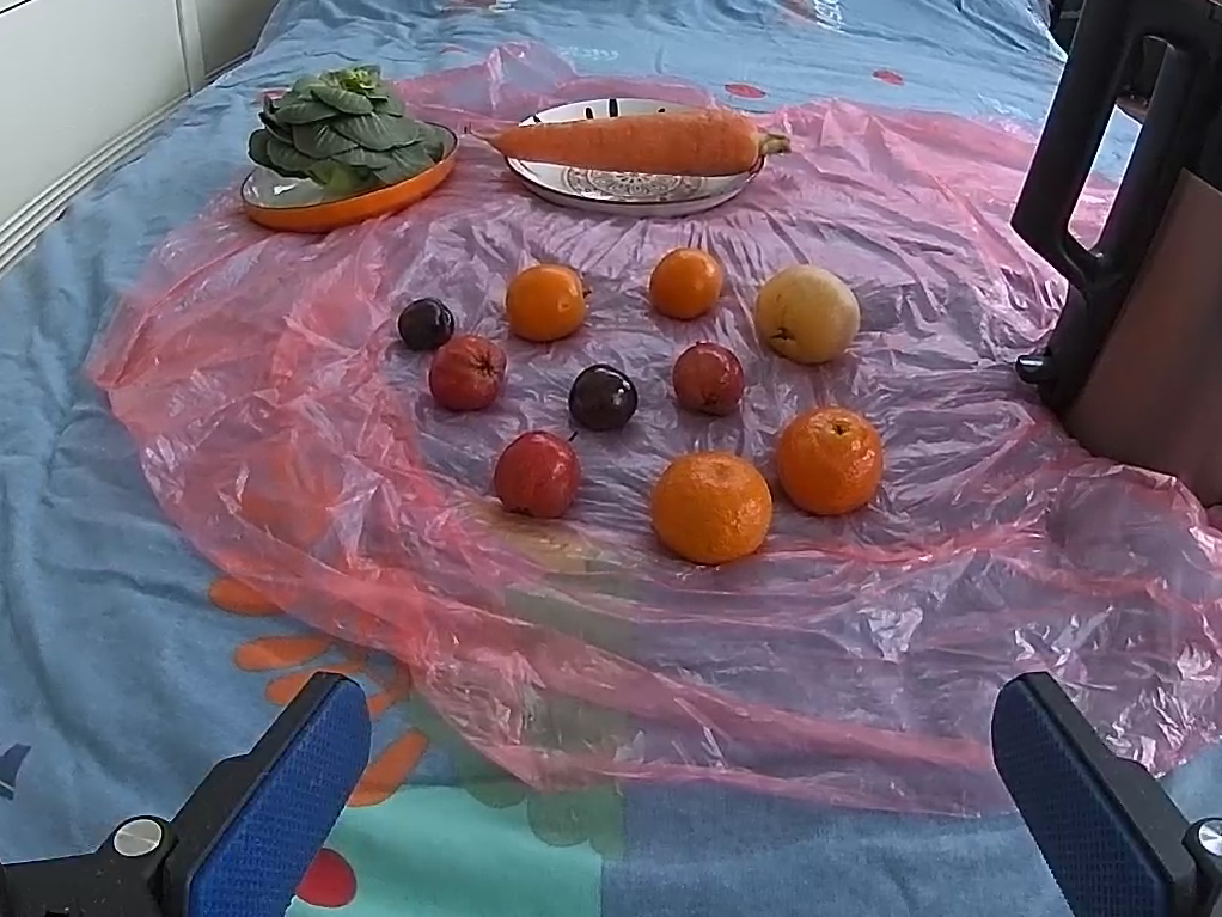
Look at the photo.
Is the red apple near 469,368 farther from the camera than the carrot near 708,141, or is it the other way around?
It's the carrot.
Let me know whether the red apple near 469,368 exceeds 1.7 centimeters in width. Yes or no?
yes
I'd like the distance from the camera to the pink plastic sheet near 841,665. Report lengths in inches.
10 inches or so.
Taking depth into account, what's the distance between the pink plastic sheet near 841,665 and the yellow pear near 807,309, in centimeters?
My estimate is 18 centimeters.
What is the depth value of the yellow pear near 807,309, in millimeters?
Roughly 348 millimeters from the viewpoint.
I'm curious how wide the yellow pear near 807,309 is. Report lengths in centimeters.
About 5 centimeters across.
